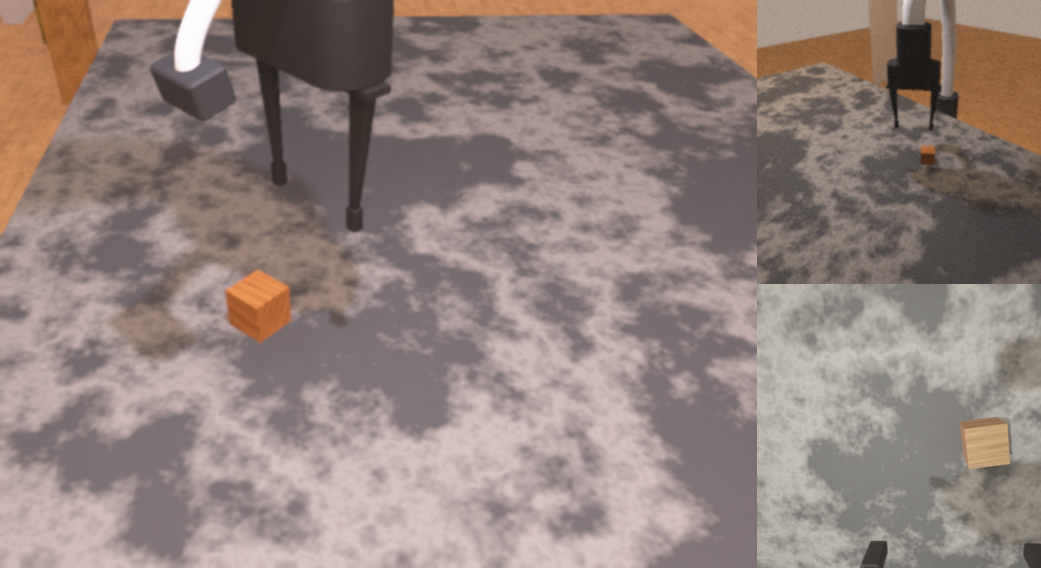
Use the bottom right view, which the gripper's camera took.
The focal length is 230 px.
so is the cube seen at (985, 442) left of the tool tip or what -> no
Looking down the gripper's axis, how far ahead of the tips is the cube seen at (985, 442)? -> 8.1cm more.
